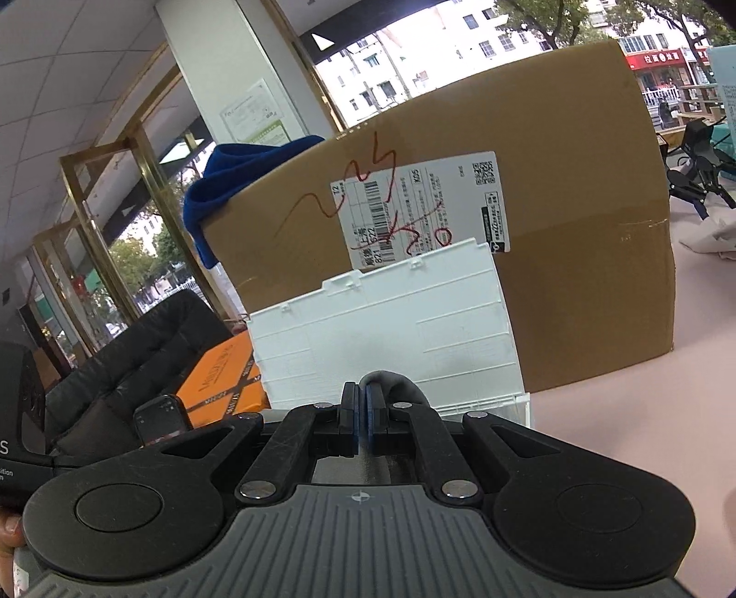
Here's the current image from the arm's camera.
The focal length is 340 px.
(1) Let me know whether the blue rag at pixel column 216, row 193 is farther from the camera than 18 inches.
Solution: no
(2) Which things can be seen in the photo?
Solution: Cardboard box, blue cloth, white plastic case, orange box, black couch, black gripper
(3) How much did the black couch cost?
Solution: Can't tell from the photo
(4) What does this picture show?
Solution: A black gripper in the foreground faces an open white plastic case and a large cardboard box with a blue cloth on it, in a room with big windows onto a street.
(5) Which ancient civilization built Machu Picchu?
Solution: The Inca
